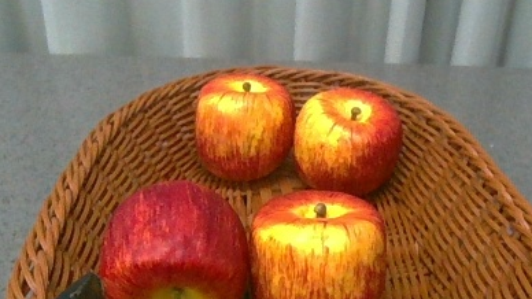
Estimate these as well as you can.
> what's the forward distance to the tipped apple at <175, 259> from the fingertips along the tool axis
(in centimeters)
10.1
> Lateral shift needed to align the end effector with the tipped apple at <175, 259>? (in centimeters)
5.0 left
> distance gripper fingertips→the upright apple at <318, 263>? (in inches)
5.4
